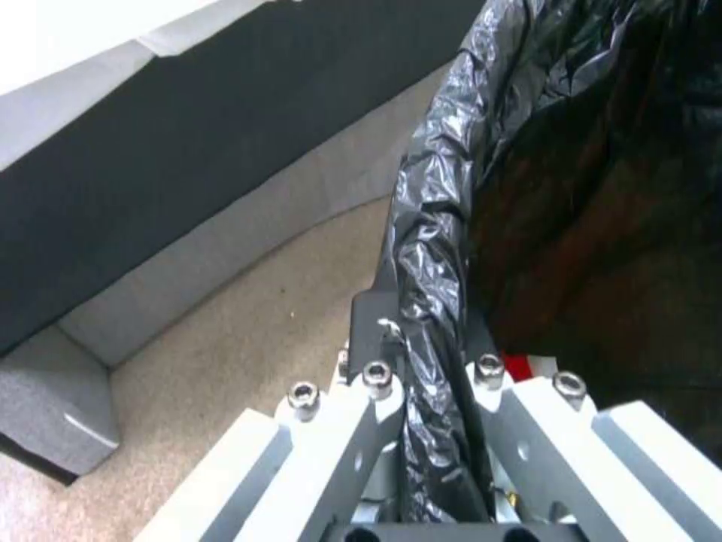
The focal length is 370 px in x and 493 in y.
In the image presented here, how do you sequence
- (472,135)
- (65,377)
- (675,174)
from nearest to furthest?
(472,135) < (675,174) < (65,377)

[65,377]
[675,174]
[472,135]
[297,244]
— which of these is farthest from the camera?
[297,244]

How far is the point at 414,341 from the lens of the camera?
105mm

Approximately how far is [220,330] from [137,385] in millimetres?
116

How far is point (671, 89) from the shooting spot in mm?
160

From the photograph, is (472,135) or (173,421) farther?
(173,421)

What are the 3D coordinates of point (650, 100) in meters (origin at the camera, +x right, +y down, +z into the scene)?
(0.131, -0.060, 0.164)

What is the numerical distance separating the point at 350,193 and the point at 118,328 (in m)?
0.33

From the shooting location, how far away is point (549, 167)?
17.8 centimetres

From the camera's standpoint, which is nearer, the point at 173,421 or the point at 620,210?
the point at 620,210

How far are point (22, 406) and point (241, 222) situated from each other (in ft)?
0.86

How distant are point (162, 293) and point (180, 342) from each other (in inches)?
2.12

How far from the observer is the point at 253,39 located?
11.15 inches

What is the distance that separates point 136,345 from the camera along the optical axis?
1.599 feet

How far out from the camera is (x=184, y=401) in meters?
0.44

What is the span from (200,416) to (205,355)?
65 mm

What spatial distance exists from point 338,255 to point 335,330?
0.310 feet

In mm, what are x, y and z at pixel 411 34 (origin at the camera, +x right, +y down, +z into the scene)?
(51, -187, 375)

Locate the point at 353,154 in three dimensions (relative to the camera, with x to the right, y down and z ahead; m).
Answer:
(-0.010, -0.122, 0.489)

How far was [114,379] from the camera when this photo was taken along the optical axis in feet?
1.56

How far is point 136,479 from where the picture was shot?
397mm

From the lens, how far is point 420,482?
0.09 metres

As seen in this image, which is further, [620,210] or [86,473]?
[86,473]
